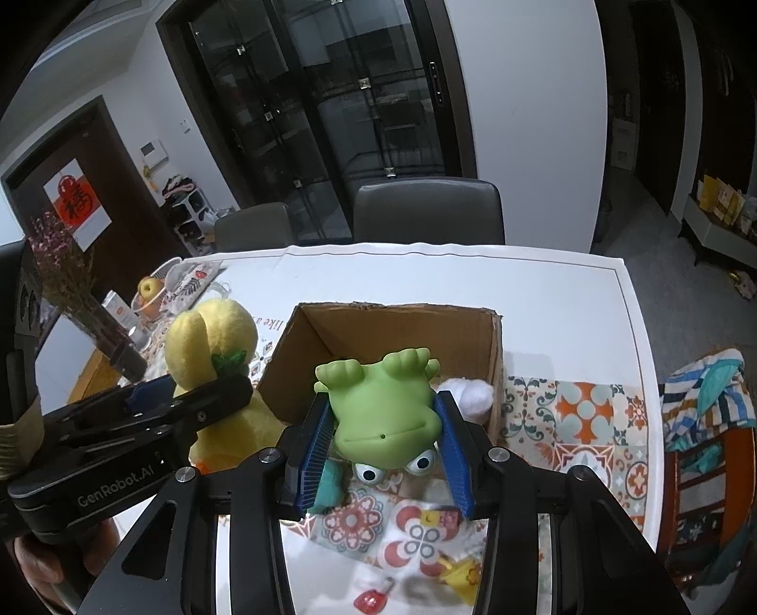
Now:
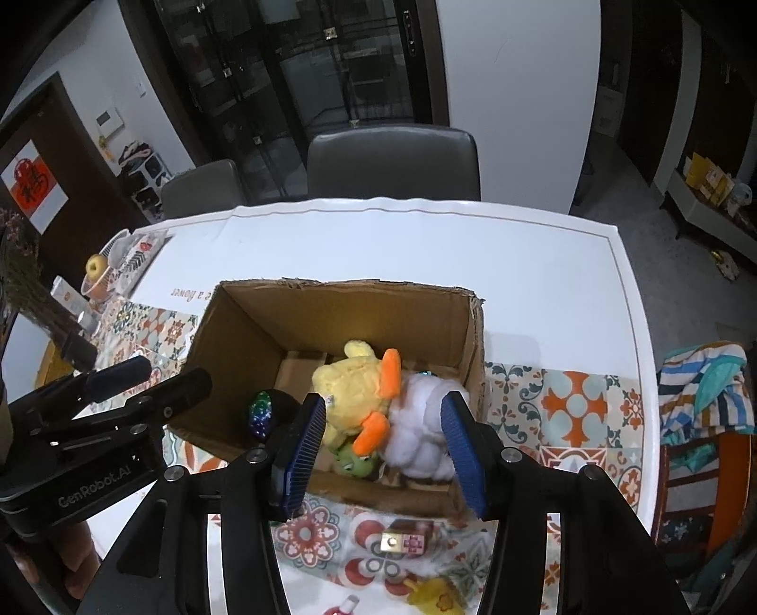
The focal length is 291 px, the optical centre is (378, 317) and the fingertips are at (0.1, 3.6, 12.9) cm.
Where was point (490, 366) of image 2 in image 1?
[512, 379]
